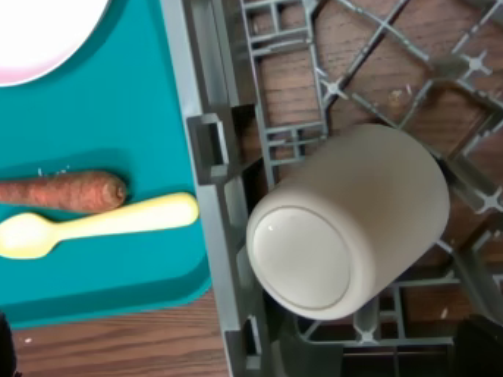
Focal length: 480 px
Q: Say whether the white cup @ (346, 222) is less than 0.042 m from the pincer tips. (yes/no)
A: no
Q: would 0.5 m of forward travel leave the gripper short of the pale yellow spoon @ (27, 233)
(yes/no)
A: no
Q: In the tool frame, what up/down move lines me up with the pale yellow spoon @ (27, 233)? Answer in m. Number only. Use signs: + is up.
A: -0.112
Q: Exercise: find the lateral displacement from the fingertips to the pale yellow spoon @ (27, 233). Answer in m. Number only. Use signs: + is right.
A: -0.144
